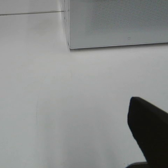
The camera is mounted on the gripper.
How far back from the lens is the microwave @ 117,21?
The camera is 0.461 metres from the microwave @ 117,21.

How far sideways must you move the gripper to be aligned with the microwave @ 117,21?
0.156 metres to the right to line up with the microwave @ 117,21.

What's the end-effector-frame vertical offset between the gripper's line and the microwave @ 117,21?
Shift 0.046 metres up to line up.

